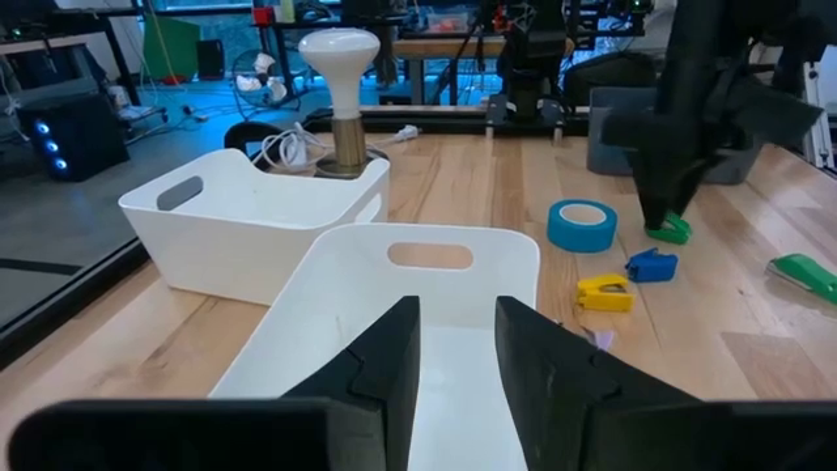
With the least rotation, the arm should get the roll off the edge of the image. Should the camera yaw left or right?
[a] right [b] left
[b] left
Suppose the arm on whichever side of the frame is closer handles the white plastic tub at (228, 220). Is that the left-side arm?
[a] yes [b] no
[a] yes
Which direction, right or left, would the roll travel in this view if relocated farther from the gripper on the same side?
[a] left [b] right
[b] right
